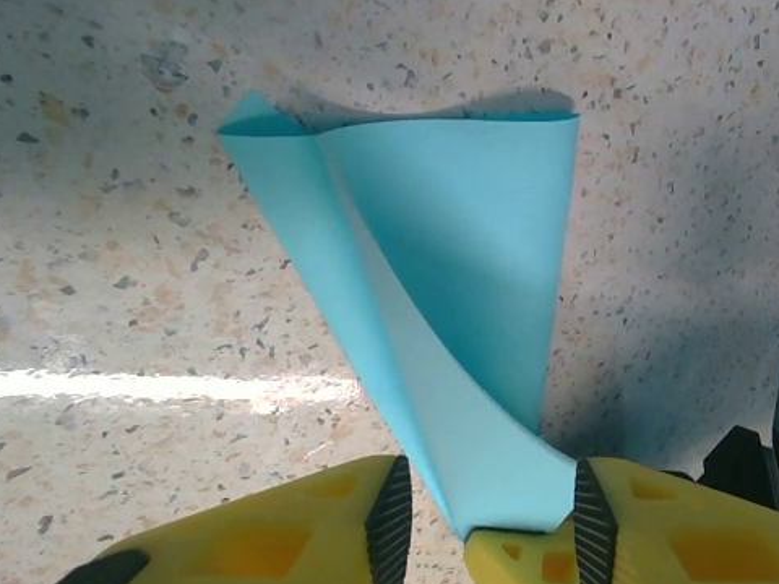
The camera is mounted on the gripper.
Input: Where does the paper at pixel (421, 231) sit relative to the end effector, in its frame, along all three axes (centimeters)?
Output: 1.7 cm to the left, then 1.0 cm up, then 6.7 cm forward.
